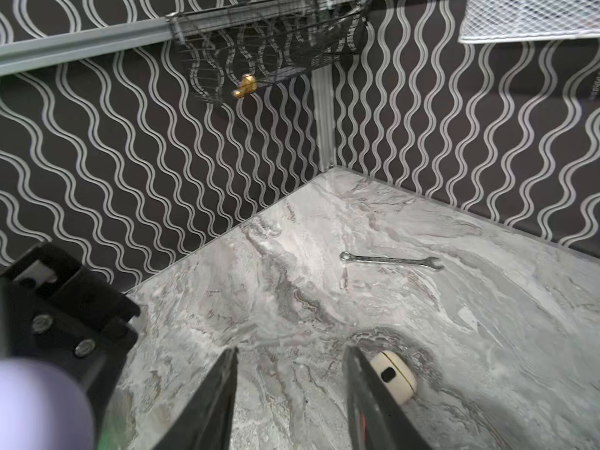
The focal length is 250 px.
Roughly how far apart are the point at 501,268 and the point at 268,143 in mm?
554

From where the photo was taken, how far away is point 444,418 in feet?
0.986

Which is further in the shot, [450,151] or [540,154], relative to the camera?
[450,151]

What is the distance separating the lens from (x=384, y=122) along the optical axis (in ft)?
2.094

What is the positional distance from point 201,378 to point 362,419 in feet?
1.182

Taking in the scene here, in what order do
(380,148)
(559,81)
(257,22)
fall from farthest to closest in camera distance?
(380,148), (257,22), (559,81)

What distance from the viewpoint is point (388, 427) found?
0.201ft

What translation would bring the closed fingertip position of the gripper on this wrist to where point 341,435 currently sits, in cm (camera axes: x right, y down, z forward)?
(5.2, 18.0, 20.4)

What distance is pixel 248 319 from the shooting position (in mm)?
425

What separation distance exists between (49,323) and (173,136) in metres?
0.475

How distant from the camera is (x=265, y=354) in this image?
1.243 ft

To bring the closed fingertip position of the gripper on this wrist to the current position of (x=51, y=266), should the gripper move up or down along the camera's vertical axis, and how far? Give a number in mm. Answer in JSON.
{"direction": "up", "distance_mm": 28}

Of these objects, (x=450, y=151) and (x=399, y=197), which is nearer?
(x=450, y=151)

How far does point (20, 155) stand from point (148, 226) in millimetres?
224

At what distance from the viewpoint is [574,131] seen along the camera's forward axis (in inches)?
16.03

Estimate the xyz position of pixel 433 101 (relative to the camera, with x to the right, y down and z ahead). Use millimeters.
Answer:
(278, -244, 533)

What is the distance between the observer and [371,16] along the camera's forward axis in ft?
1.777

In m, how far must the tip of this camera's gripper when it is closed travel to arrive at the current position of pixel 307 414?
0.281

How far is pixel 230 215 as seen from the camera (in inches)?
26.53

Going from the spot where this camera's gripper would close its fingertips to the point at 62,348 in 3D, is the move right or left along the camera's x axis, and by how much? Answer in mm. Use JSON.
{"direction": "left", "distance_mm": 100}

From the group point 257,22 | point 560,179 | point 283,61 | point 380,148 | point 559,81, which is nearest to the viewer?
point 559,81

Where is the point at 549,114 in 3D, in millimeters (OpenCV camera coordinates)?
(402, -167, 418)

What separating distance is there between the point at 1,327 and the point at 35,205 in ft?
1.540

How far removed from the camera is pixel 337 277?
0.467 metres

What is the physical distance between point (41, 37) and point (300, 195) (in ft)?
1.760

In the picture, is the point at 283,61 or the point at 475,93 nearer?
the point at 475,93

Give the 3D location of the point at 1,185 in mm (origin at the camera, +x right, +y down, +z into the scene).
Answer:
(-463, -58, 368)
